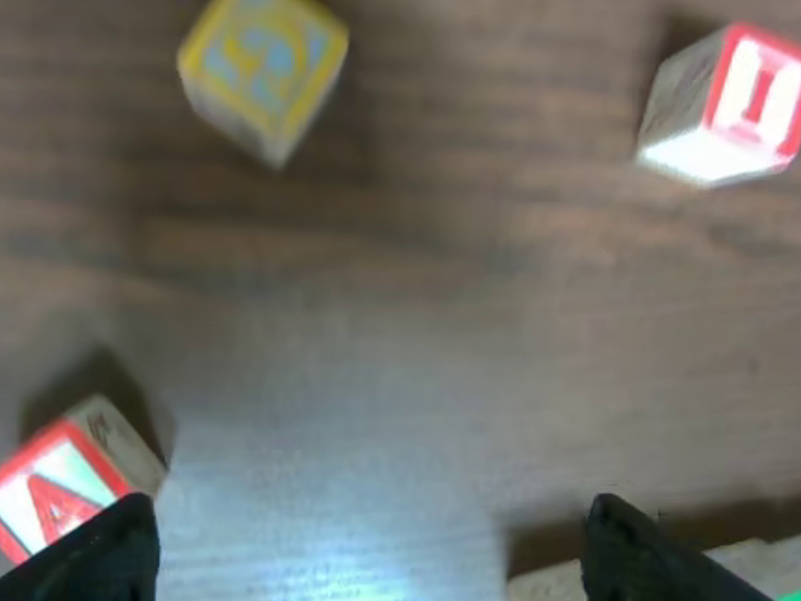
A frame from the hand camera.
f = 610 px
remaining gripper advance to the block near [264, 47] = 8.2 centimeters.
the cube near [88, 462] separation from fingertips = 7.5 centimeters.
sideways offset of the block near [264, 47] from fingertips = 2.3 centimeters to the left.
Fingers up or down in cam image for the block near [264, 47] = Up.
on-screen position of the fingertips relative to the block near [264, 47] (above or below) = Below.
